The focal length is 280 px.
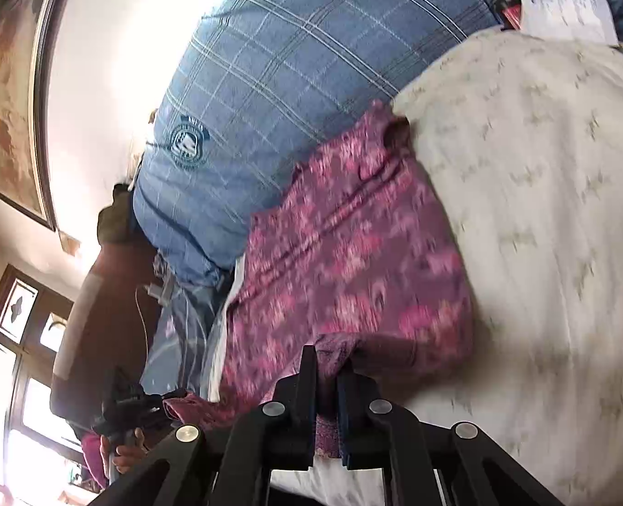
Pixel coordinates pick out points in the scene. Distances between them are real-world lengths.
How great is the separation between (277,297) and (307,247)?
3.35 inches

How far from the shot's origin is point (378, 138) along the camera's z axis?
292 mm

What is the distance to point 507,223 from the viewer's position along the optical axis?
14.8 centimetres

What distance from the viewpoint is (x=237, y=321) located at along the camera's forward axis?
48.2 centimetres

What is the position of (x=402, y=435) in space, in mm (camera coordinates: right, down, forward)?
(24, 48, 60)

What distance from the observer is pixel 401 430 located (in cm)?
6.2

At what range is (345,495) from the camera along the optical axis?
0.497 ft

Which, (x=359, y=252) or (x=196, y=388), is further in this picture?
(x=196, y=388)

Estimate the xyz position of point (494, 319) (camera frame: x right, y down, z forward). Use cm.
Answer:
(10.6, 3.7, 13.5)

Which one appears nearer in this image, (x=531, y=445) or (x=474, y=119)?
(x=531, y=445)

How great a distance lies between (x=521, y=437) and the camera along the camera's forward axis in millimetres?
86

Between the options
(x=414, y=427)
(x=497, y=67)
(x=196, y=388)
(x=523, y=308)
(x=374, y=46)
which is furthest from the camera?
(x=196, y=388)

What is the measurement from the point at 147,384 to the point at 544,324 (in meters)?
0.939

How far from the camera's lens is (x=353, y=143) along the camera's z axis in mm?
347

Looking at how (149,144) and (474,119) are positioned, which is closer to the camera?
(474,119)

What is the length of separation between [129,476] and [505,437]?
0.523ft

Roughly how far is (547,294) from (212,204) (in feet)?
2.257

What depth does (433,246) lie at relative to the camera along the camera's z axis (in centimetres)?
19.7

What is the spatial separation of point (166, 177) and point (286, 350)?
605 mm

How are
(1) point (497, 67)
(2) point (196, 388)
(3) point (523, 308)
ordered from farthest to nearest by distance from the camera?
1. (2) point (196, 388)
2. (1) point (497, 67)
3. (3) point (523, 308)

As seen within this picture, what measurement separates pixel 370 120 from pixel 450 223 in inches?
9.26

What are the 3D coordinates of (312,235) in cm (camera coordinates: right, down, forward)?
(0.1, -2.3, 36.5)

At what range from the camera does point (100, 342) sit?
2.403 ft
